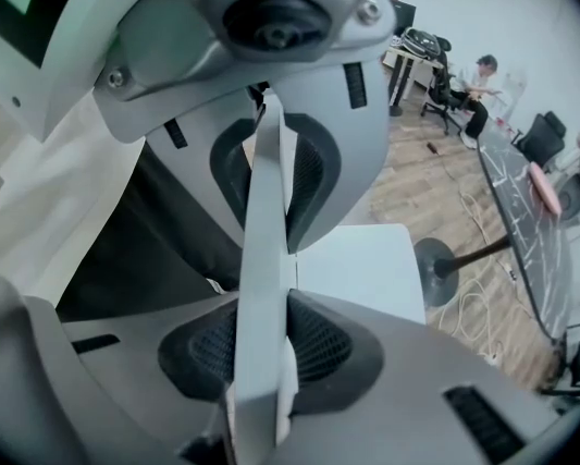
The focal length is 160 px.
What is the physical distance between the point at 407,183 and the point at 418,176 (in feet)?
0.544

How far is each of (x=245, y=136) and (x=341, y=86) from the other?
46mm

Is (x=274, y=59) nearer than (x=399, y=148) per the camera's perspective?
Yes

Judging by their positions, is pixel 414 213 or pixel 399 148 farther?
pixel 399 148

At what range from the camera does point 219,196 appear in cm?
8.9

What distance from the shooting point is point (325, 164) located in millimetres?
78

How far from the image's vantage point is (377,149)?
7.1cm

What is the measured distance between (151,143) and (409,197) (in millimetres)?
1384

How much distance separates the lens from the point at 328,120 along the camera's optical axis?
0.060 meters

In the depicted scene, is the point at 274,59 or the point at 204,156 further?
the point at 204,156

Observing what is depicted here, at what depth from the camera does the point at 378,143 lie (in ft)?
0.226

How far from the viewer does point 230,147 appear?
0.068m

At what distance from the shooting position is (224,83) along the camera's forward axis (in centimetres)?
4.5

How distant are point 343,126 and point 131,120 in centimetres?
9.8

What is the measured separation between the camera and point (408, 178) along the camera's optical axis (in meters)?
1.127

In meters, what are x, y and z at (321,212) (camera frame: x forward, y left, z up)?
(0.101, -0.020, 0.012)

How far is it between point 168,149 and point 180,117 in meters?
0.020

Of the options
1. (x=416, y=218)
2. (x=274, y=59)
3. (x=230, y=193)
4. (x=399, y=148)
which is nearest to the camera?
(x=274, y=59)

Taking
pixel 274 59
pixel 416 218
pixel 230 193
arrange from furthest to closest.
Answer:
pixel 416 218
pixel 230 193
pixel 274 59

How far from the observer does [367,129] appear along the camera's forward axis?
6.4 cm

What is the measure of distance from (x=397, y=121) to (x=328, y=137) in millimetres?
2150

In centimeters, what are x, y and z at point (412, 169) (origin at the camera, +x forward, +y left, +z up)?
(116.2, -103.7, 49.4)

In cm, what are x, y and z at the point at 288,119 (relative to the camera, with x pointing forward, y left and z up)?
(6.0, 0.0, 4.7)
